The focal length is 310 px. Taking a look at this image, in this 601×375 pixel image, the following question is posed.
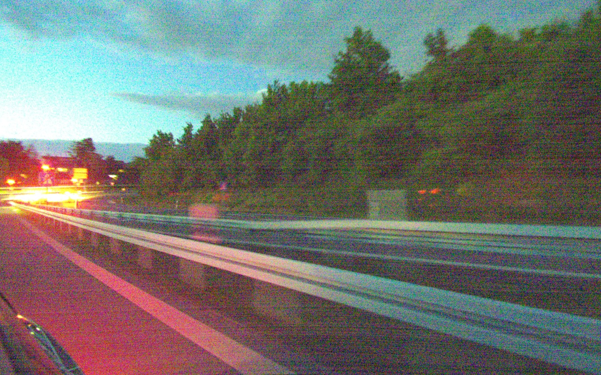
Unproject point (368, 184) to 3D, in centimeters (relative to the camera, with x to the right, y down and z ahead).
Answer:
(574, -15, 2453)

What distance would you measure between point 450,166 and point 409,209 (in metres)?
4.01

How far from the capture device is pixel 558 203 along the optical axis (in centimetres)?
1595

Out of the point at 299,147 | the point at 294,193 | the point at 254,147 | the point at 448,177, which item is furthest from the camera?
the point at 254,147

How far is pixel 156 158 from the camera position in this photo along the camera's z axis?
62.6 meters

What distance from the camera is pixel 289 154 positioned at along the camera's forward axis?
30.6 meters

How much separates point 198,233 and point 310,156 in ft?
67.2

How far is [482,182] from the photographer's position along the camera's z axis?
771 inches

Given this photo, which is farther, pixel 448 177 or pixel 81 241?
pixel 448 177

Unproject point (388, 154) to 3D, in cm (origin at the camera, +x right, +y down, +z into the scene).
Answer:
(714, -238, 2393)

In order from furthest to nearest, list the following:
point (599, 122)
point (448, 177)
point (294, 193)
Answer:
point (294, 193) → point (448, 177) → point (599, 122)

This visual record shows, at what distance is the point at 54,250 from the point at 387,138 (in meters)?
21.7

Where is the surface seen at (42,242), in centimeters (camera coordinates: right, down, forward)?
(-822, 176, 1011)

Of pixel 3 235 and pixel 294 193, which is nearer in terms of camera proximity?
pixel 3 235

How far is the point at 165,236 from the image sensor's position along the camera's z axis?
36.1 ft

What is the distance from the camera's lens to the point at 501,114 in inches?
806

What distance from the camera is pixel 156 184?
2080 inches

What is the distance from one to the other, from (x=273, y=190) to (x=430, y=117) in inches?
606

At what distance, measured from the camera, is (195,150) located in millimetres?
49952

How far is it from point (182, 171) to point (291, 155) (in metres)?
24.3

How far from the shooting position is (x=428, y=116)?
80.0 ft

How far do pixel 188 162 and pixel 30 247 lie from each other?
4063cm
